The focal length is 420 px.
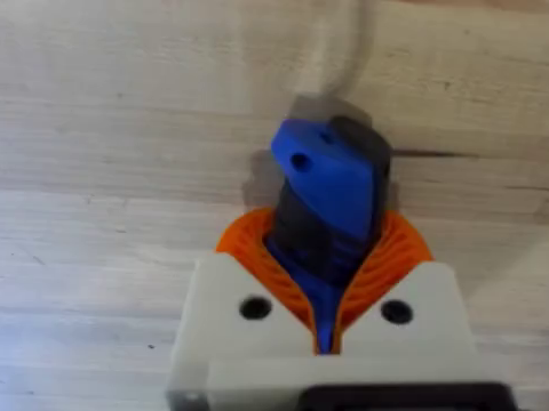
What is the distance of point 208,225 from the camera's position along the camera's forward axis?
0.206 meters

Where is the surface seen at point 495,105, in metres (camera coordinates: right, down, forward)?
(0.088, -0.040, 0.158)

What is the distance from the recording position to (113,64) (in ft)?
0.533

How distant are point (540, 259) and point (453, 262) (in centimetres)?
4.4

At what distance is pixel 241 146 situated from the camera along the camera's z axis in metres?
0.179

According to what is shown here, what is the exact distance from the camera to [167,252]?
21.9 cm

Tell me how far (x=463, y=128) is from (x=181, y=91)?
11.4 centimetres

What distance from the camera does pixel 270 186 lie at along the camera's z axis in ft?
0.621

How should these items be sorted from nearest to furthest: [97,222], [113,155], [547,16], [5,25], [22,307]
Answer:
[547,16] → [5,25] → [113,155] → [97,222] → [22,307]

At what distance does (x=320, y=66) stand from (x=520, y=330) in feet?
0.647

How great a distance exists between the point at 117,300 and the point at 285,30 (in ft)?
0.575

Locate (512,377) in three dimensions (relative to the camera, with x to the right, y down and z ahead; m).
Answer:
(0.157, 0.114, 0.264)

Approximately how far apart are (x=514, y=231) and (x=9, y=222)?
0.244 m

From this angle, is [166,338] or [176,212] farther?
[166,338]

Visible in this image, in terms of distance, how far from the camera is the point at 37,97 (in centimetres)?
17.3

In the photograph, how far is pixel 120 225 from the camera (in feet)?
0.688

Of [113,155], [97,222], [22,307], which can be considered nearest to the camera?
[113,155]

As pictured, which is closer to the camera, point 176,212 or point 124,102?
point 124,102

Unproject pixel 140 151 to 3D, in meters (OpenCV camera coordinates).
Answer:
(-0.057, -0.023, 0.184)

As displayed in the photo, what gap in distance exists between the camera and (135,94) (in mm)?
169

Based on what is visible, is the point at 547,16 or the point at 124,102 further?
the point at 124,102

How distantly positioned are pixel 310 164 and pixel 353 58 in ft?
0.140

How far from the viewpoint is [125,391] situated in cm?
30.0
